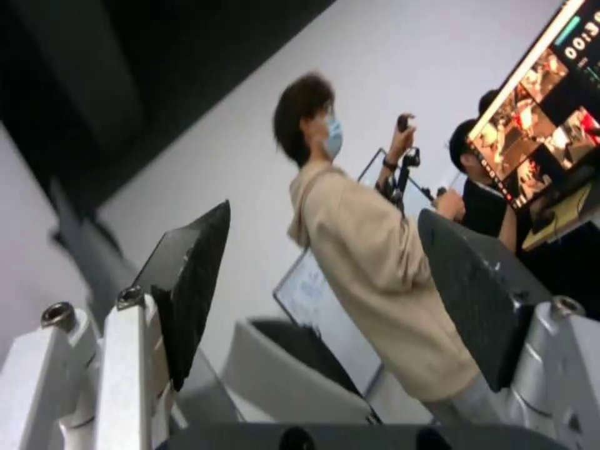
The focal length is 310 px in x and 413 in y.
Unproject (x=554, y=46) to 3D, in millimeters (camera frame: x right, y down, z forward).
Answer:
(913, -481, 1079)

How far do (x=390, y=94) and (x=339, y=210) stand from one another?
8.328ft

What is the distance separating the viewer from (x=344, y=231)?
3.058ft

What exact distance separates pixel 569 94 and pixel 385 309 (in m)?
0.928

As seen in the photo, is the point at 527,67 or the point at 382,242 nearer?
the point at 382,242

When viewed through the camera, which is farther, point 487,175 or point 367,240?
point 487,175

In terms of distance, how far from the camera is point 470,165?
1.624m

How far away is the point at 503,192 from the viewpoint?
1496 mm

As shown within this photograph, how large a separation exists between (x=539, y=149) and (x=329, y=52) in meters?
2.386

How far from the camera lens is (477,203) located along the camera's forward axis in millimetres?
1671

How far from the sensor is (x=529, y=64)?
3.829ft

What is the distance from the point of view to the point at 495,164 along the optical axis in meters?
1.477

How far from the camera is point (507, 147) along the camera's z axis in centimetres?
138.8

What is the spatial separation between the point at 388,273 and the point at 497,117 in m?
0.941

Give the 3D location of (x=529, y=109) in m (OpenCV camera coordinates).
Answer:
(0.948, -0.360, 1.238)

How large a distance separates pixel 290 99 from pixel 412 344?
75.7cm

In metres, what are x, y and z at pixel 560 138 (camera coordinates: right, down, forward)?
(1.022, -0.256, 1.177)

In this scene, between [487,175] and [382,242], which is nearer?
[382,242]

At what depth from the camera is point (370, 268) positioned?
903mm

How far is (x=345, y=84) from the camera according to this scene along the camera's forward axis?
3163 mm

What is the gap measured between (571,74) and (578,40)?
0.086 metres

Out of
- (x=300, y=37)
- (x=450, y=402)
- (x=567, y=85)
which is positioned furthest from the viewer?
(x=300, y=37)

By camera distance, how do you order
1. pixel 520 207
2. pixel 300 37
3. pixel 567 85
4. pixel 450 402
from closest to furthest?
pixel 450 402, pixel 567 85, pixel 520 207, pixel 300 37
